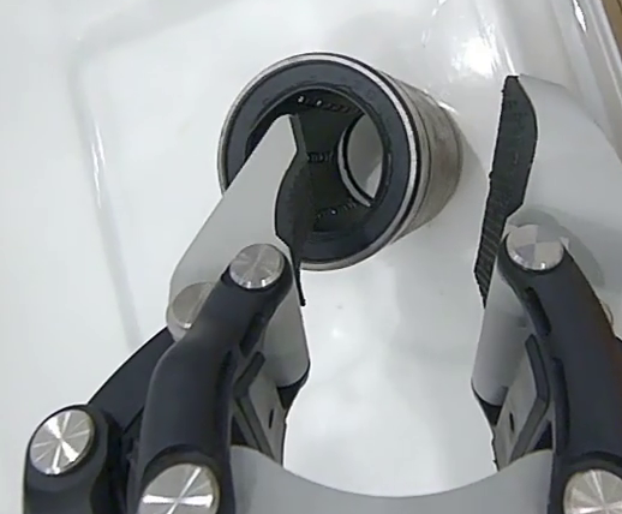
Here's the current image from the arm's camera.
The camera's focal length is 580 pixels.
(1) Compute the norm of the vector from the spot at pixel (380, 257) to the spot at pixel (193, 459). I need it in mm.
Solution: 145 mm or so.
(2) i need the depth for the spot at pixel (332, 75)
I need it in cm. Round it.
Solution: The spot at pixel (332, 75) sits about 12 cm away.
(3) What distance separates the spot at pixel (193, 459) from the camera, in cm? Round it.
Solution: Approximately 7 cm.
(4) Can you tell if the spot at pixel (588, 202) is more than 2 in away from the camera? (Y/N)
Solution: Y.
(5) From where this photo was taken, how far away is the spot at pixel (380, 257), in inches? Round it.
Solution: The camera is 8 in from the spot at pixel (380, 257).
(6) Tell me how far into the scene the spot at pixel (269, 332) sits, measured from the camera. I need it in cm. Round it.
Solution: It's roughly 9 cm from the lens.
